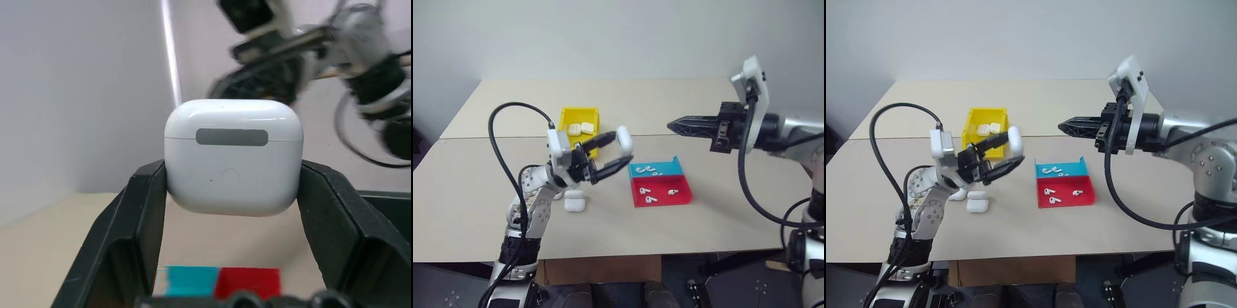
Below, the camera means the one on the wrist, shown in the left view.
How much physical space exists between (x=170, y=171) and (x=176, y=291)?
0.270 metres

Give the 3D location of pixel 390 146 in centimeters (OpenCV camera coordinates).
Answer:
(22.5, -1.2, 30.2)

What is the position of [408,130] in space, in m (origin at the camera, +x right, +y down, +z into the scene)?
(0.229, -0.028, 0.280)

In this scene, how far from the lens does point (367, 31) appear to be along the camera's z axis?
0.249 metres

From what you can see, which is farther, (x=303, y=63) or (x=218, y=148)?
(x=303, y=63)

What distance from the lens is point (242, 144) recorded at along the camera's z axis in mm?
88

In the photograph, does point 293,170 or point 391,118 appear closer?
point 293,170

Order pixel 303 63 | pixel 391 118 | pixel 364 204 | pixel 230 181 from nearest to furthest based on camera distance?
pixel 364 204 → pixel 230 181 → pixel 303 63 → pixel 391 118

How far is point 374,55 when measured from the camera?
0.260 m

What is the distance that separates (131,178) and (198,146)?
2.5 cm

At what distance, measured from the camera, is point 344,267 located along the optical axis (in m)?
0.063

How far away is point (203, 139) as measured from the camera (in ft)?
0.293

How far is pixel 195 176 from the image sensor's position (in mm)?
91

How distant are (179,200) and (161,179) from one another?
0.012 meters

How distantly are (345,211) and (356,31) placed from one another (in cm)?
25.8

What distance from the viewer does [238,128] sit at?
0.088m

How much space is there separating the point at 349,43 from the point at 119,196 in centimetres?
28.1

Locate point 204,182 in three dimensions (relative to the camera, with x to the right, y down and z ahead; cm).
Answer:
(0.0, 1.0, 9.1)

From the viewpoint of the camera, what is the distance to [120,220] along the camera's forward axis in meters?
0.064

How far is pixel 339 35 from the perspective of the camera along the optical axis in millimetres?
252

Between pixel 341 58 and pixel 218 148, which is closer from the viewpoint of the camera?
pixel 218 148

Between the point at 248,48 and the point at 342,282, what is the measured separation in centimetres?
18.4

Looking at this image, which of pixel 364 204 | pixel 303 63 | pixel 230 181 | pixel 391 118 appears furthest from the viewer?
pixel 391 118
